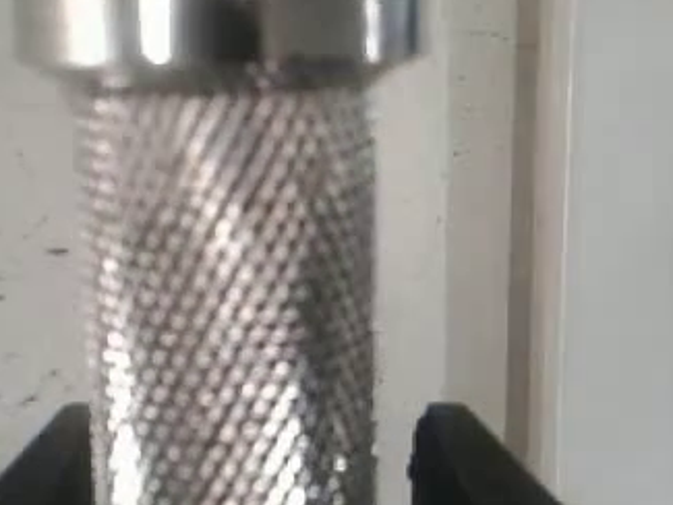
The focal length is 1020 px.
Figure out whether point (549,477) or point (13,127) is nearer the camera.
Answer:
Point (13,127)
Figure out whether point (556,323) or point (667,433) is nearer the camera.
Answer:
Point (556,323)
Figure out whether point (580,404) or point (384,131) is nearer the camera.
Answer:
Point (384,131)
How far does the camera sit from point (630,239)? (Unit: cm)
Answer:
Around 21.7 centimeters
